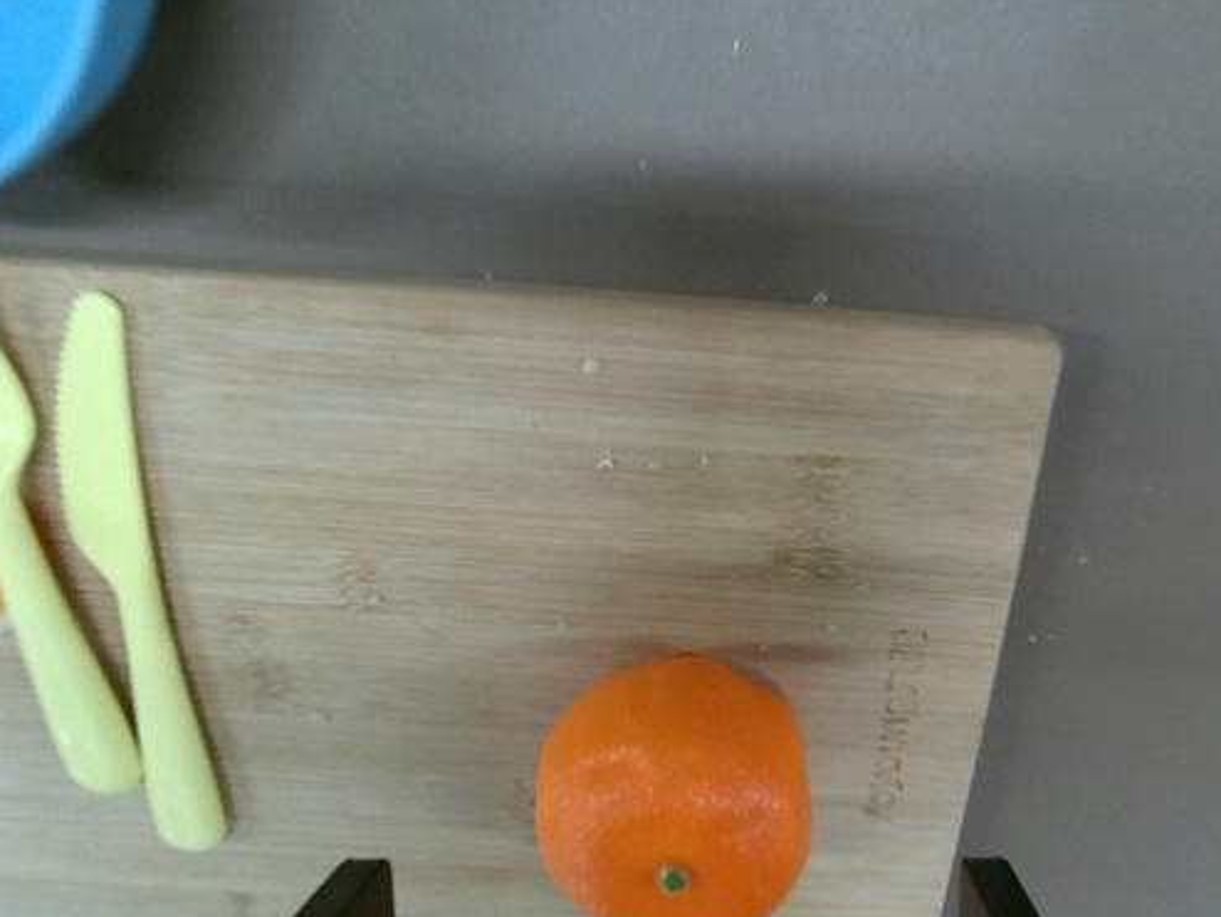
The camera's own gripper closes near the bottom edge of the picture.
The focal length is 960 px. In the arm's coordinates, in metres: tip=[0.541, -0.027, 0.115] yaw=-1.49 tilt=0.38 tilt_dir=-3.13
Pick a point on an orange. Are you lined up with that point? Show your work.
Orange: pixel (673, 816)
Where the gripper would land: (711, 568)
Offset right in the image ≈ -0.007 m
Offset up in the image ≈ -0.036 m
Image right, in the arm's axes = (cos(yaw), sin(yaw)) = (cos(-1.49), sin(-1.49)) = (0.081, -0.997)
Image up, in the arm's axes = (-sin(yaw), cos(yaw)) = (0.997, 0.081)
Move = offset right × image right + offset up × image up = -0.007 × (0.081, -0.997) + (-0.036) × (0.997, 0.081) = (-0.036, 0.004) m
New position = tip + move = (0.541, -0.027) + (-0.036, 0.004) = (0.505, -0.023) m
Length of the move = √((-0.036)² + 0.004²) = 0.036 m
Lined up (within 0.02 m)? 0.036 ≥ 0.02, so no
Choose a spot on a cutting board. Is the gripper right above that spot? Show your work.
Cutting board: pixel (448, 505)
Where the gripper would land: (711, 568)
Offset right in the image ≈ -0.069 m
Offset up in the image ≈ 0.020 m
Image right, in the arm's axes = (cos(yaw), sin(yaw)) = (cos(-1.49), sin(-1.49)) = (0.081, -0.997)
Image up, in the arm's axes = (-sin(yaw), cos(yaw)) = (0.997, 0.081)
Move = offset right × image right + offset up × image up = -0.069 × (0.081, -0.997) + 0.020 × (0.997, 0.081) = (0.014, 0.070) m
New position = tip + move = (0.541, -0.027) + (0.014, 0.070) = (0.555, 0.043) m
Length of the move = √(0.014² + 0.070²) = 0.071 m
Lined up (within 0.02 m)? 0.071 ≥ 0.02, so no
